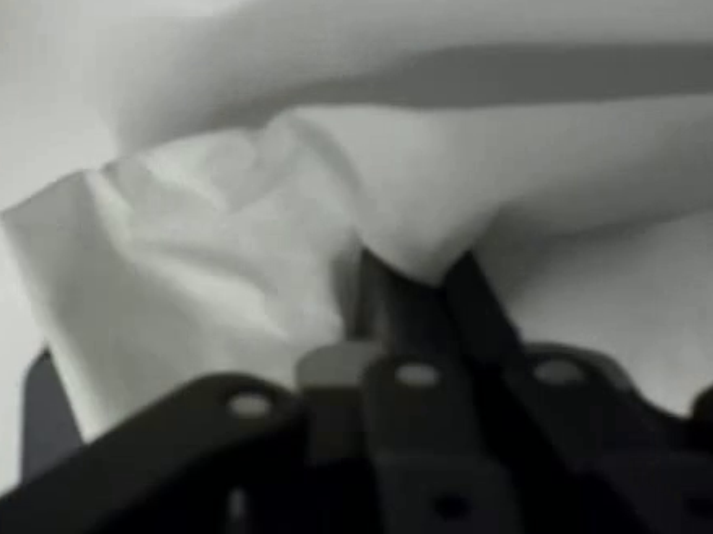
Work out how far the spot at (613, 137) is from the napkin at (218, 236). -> Estimated: 5.6 centimetres.
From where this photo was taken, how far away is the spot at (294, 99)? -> Approximately 18.0 centimetres.
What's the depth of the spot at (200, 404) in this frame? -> About 11.9 centimetres.
